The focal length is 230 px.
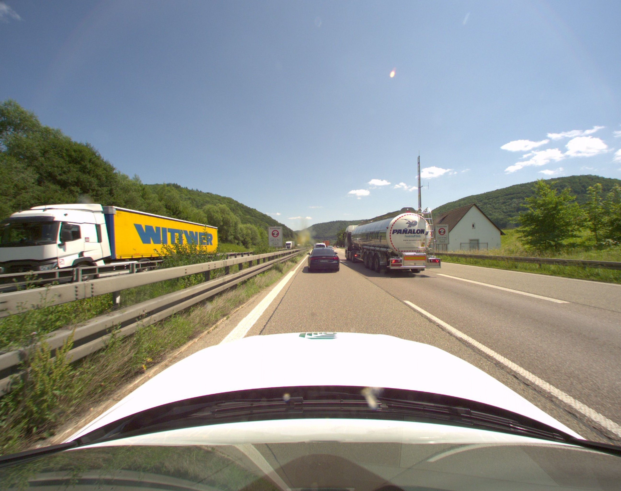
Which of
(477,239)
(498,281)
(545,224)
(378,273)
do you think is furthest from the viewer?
(477,239)

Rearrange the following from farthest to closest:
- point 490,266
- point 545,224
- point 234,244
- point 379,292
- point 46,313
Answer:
point 234,244
point 545,224
point 490,266
point 379,292
point 46,313

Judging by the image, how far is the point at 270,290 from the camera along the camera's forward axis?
7998 mm

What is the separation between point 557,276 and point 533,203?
34.1 feet

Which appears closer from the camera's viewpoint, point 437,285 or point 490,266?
point 437,285

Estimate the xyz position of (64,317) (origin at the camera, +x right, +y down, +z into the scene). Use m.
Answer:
(-2.65, 0.76, 2.45)

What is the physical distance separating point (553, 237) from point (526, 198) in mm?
3273

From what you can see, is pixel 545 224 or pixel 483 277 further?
pixel 545 224

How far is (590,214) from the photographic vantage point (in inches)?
609

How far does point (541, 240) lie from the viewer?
1693 centimetres

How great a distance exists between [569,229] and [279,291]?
880 inches

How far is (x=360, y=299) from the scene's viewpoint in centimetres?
658

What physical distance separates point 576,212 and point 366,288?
18.6m

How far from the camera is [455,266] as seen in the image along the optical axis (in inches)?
635

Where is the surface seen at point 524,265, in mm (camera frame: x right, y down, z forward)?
(11745, 1161, 13018)

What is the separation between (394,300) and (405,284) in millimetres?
2923

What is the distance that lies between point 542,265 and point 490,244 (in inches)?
880

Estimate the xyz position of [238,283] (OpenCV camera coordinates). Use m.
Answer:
(-2.27, 1.16, 6.96)

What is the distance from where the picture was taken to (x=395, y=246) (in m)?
11.1

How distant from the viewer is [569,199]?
16.1 meters

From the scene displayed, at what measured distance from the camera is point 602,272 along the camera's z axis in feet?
30.7

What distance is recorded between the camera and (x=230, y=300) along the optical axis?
561 cm

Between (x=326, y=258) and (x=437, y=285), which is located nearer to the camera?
(x=437, y=285)
